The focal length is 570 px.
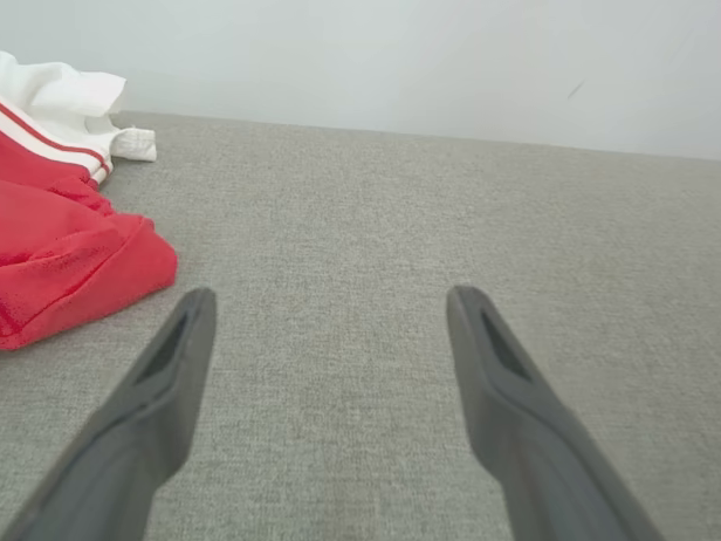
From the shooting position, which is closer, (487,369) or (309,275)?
(487,369)

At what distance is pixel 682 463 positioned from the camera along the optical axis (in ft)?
0.66

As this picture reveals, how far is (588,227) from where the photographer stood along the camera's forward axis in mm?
321

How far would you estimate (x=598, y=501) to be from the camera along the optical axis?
65 mm

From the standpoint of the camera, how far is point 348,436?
0.19 metres

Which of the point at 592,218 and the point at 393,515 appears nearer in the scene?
the point at 393,515

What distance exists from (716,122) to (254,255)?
1.874ft

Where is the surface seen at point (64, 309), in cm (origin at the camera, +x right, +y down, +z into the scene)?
(-10.9, 1.5, 20.5)

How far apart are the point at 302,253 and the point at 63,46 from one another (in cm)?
41.1

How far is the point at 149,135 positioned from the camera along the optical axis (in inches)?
12.87

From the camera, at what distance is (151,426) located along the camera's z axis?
0.08 metres

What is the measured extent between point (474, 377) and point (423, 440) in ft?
0.38

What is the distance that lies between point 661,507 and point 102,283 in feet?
0.70

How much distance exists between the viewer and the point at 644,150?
2.057ft

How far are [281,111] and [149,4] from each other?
0.15 m

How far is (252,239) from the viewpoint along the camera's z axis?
0.898 ft

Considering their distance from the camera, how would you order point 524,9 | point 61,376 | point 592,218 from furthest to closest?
point 524,9 → point 592,218 → point 61,376

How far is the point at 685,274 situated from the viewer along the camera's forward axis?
0.964ft

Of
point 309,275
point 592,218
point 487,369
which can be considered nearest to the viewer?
point 487,369

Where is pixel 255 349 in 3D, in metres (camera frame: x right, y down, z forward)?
(-0.039, 0.031, 0.218)

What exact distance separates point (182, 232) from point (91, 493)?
0.720ft

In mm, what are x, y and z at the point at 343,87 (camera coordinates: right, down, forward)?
(-14, -180, 568)

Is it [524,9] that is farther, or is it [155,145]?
[524,9]
